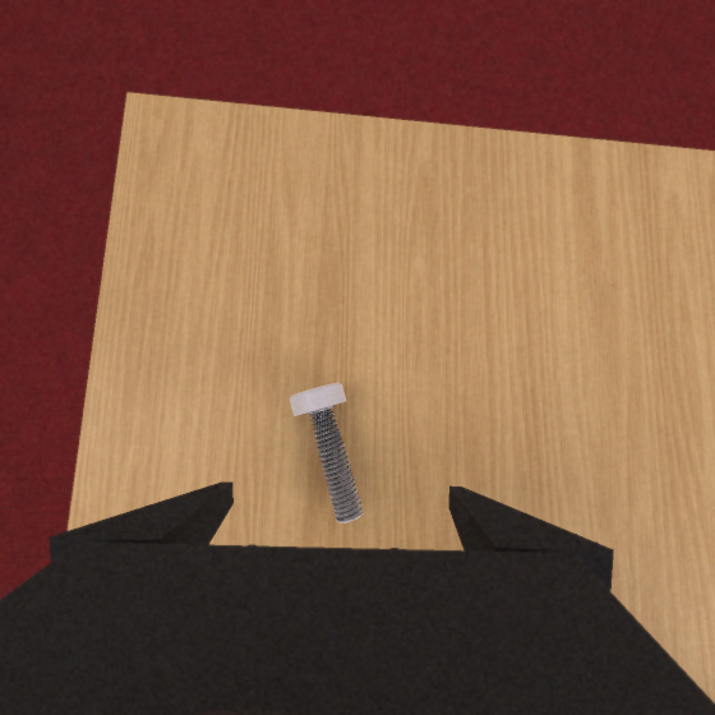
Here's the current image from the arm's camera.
**How should I move — left/right, up/down — so the gripper aims at point (628, 397)? (in m)**
right 0.182 and up 0.021

**Is point (628, 397) still farther away than 0.04 m along the line the tool tip is pointing? (Y/N)**
Y

**how far to strafe and how far to raise or lower to aim at the bolt seen at (331, 447)
(in m)**
left 0.008 and up 0.003

